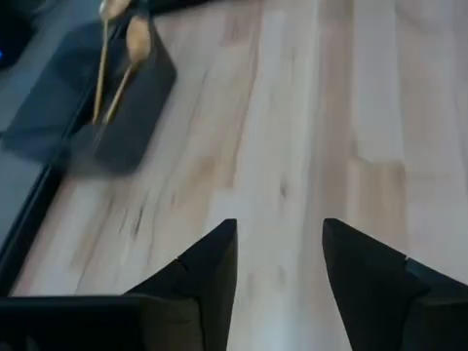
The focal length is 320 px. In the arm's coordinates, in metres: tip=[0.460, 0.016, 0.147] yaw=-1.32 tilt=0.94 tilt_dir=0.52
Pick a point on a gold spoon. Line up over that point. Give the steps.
Gold spoon: pixel (138, 35)
Going straight down, the gripper lands at: (336, 303)
Offset right in the image ~ -0.178 m
Offset up in the image ~ 0.297 m
Image right, in the arm's axes = (cos(yaw), sin(yaw)) = (cos(-1.32), sin(-1.32)) = (0.248, -0.969)
Image up, in the arm's axes = (-sin(yaw), cos(yaw)) = (0.969, 0.248)
Move = offset right * image right + offset up * image up = -0.178 * (0.248, -0.969) + 0.297 * (0.969, 0.248) = (0.244, 0.246) m
Target = tip + move = (0.460, 0.016) + (0.244, 0.246) = (0.704, 0.262) m
Distance to move = sqrt(0.244**2 + 0.246**2) = 0.346 m
Lined up to begin with (within 0.02 m)? 0.346 >= 0.02, so no
